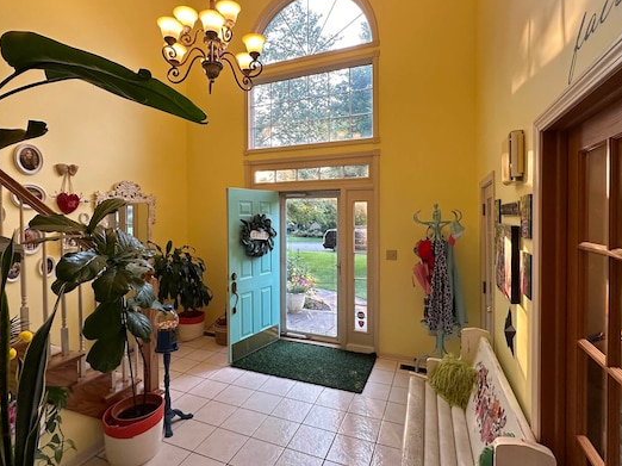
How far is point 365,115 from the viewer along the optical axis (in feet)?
12.8

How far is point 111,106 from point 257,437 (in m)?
3.75

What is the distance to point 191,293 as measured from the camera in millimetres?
4008

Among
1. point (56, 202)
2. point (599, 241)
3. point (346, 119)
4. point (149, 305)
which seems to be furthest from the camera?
point (346, 119)

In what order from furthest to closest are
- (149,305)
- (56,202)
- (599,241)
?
(56,202) > (149,305) > (599,241)

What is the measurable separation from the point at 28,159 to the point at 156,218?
1.57 metres

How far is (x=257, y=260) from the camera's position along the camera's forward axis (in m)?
4.05

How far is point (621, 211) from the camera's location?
1041 mm

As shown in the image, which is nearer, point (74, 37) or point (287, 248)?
point (74, 37)

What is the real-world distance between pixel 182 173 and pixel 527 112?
4265 mm

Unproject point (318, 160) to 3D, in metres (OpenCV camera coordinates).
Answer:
(0.08, -0.93, 4.05)

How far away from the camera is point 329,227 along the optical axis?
4239 millimetres

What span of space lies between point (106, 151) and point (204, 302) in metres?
2.15

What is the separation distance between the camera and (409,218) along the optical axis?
3710 mm

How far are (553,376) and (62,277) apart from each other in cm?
206

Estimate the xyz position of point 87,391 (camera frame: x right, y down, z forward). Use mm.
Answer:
(-1477, 1035, 2106)

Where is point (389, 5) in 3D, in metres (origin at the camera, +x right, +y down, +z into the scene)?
(0.88, -2.63, 3.64)

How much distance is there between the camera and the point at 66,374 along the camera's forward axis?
193 centimetres

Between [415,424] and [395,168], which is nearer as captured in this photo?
[415,424]

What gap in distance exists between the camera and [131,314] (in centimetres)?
176

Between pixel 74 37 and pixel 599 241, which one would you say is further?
pixel 74 37

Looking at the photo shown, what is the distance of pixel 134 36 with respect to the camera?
12.5 feet

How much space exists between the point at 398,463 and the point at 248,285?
229cm
